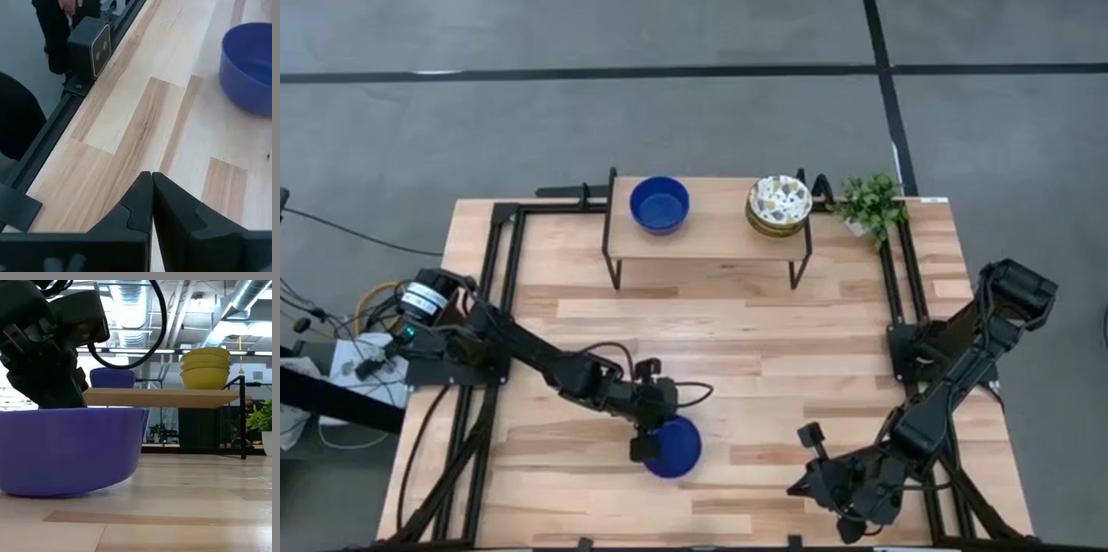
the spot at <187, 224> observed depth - 6.3 centimetres
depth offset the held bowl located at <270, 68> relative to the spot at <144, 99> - 4.3 centimetres
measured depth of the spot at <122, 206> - 7.2 centimetres
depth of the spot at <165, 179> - 9.8 centimetres
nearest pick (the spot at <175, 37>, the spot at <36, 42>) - the spot at <175, 37>
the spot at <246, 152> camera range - 24.6 centimetres
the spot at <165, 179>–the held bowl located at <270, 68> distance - 27.9 centimetres
